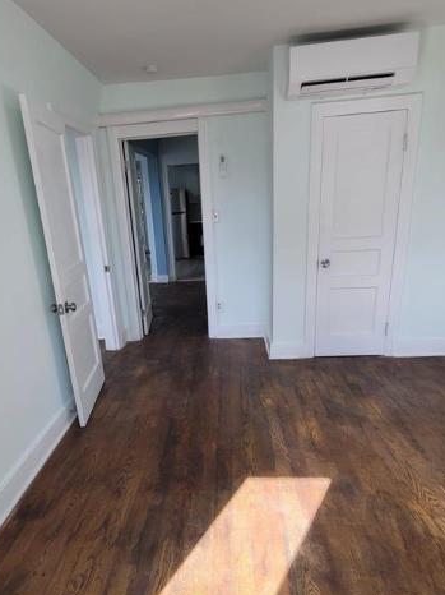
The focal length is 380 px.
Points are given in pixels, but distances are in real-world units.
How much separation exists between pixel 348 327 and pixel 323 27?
223 cm

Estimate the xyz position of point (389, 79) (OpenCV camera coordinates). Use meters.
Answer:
(1.12, -1.46, 2.86)

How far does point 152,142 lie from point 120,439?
5504 millimetres

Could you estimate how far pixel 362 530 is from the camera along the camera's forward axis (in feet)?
5.55

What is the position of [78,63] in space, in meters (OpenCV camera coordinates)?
(-1.12, -1.77, 2.97)

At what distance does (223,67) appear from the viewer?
3389 mm

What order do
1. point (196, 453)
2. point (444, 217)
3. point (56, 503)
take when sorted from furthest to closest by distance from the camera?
point (444, 217)
point (196, 453)
point (56, 503)

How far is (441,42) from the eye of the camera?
118 inches

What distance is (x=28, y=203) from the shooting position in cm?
217

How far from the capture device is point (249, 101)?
356 cm

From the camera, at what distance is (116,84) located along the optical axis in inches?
142

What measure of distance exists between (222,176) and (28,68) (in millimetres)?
1873

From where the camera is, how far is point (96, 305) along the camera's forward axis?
3.81 m

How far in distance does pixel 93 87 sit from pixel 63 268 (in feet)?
6.29

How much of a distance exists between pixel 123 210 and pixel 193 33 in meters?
1.70

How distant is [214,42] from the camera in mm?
2838

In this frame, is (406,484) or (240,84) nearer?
(406,484)

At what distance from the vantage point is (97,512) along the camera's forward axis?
1.78m

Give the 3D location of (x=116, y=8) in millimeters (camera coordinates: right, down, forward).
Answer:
(-610, -1607, 2232)

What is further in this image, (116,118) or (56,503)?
(116,118)

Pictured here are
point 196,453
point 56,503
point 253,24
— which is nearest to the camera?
point 56,503

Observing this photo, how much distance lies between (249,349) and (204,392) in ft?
3.06

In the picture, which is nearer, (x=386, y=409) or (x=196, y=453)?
(x=196, y=453)
